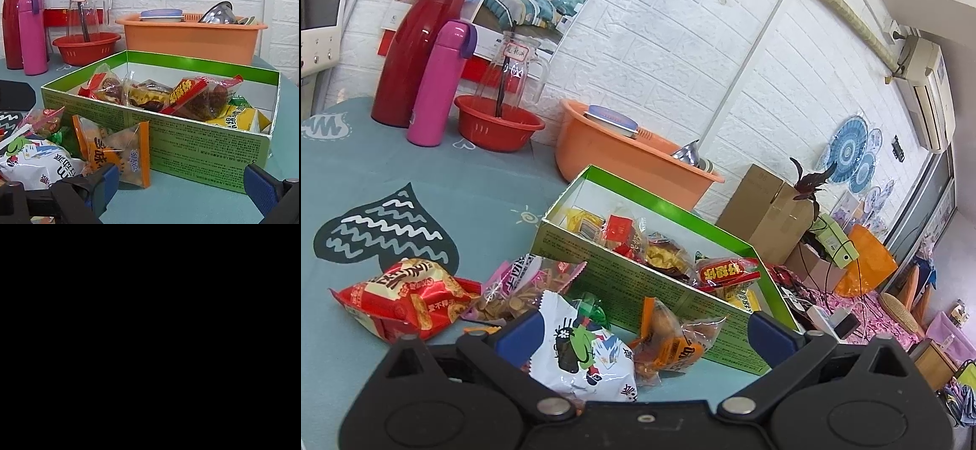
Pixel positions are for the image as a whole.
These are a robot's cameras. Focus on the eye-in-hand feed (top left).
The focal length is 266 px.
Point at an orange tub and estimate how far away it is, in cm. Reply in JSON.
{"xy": [191, 39], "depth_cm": 50.0}
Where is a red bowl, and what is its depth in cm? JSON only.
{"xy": [87, 48], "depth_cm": 58.5}
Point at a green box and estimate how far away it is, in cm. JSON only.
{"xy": [209, 145], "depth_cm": 23.1}
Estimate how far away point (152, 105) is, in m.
0.31
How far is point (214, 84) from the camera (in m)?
0.29
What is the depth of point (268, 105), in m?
0.40
